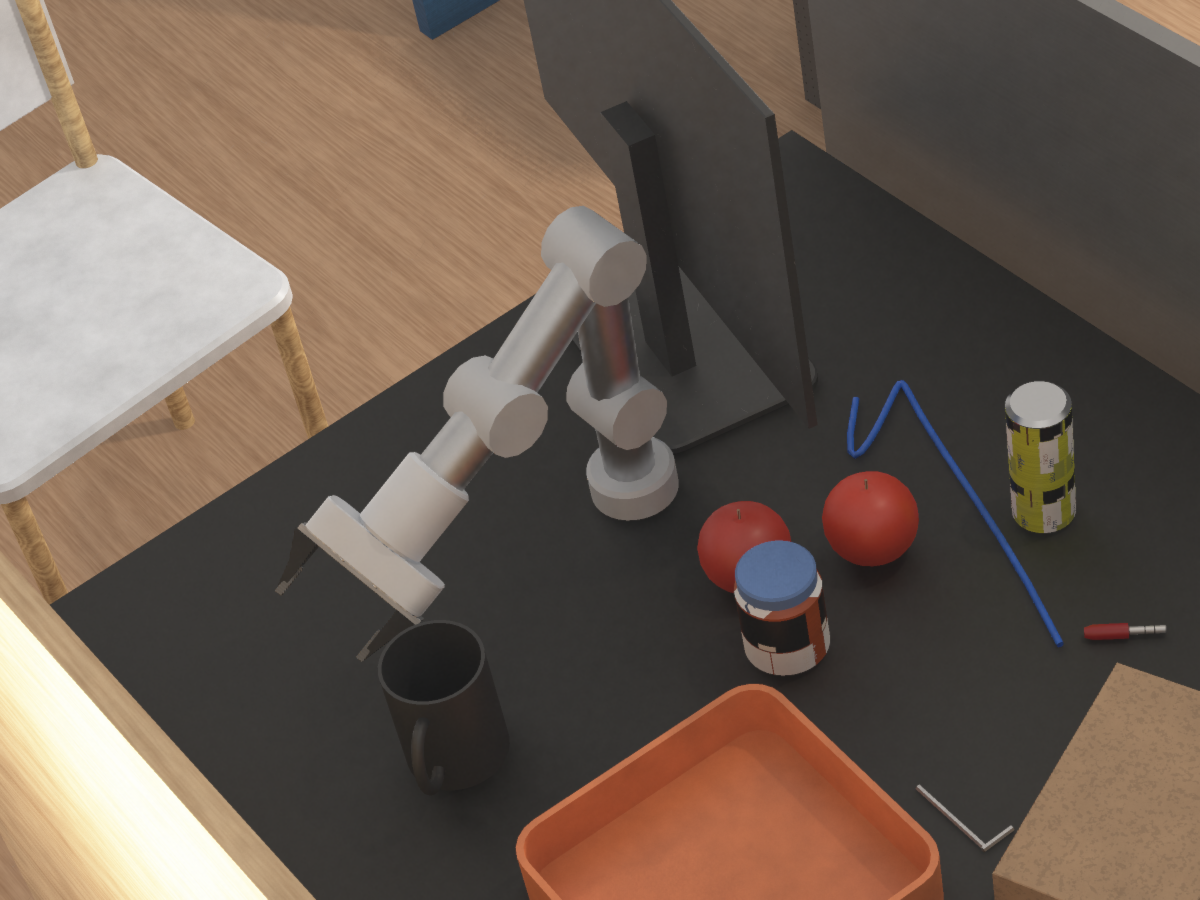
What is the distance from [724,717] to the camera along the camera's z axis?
2.12 meters

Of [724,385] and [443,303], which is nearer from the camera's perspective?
[724,385]

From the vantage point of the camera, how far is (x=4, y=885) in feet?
10.28

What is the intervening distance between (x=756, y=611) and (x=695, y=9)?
2134 mm

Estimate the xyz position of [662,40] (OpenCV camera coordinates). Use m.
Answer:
(0.049, -0.322, 2.120)

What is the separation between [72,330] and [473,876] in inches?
48.00

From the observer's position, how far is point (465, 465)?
2153 millimetres

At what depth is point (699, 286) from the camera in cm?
232.1

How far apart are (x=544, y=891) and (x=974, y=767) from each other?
13.88 inches

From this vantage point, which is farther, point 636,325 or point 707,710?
point 636,325

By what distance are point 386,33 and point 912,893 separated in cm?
249.8

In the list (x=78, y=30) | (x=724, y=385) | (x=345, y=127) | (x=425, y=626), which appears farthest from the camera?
(x=78, y=30)

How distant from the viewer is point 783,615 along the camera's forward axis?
2.13 metres

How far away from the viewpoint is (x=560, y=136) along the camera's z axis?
12.942ft

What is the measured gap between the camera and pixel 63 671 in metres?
1.65

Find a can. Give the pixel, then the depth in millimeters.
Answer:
(1041, 457), 2176 millimeters

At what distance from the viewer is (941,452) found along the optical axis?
232.3 centimetres

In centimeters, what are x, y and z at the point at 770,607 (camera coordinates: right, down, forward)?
(13.4, 12.4, 212.1)
